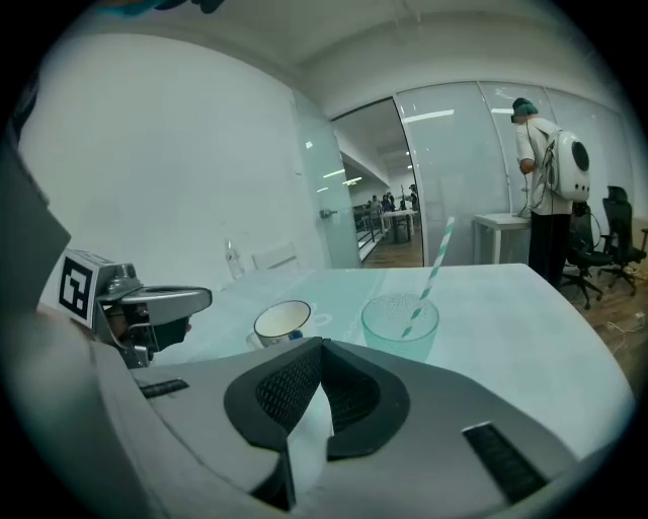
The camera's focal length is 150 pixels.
1. Give the depth of pixel (333, 290) relative to the camera. Round it.
0.42 m
2. Using depth, how far is the cup located at (400, 323) from pixel (210, 165)? Round it.
0.99 m
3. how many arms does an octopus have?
an octopus has eight arms.
4. Is it more than 0.2 m from the camera to the cup located at (400, 323)? Return a boolean.
false
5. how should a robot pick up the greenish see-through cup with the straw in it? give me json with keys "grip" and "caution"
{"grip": "close the jaws gently around the sides of the cup and keep it upright", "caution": "don't squeeze hard, and avoid knocking the straw sticking out of the top"}
6. Estimate how far from the lens pixel (415, 318) is. Round it.
0.14 m
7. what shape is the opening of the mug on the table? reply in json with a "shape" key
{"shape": "round"}
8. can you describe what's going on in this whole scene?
a gripper is reaching over a white table that has a mug and a see-through cup with a striped straw on it. behind the table, a person in a dark green cap with a white backpack-like device is standing near some black office chairs. there are frosted glass panels and an open door leading to another room with more people in it.
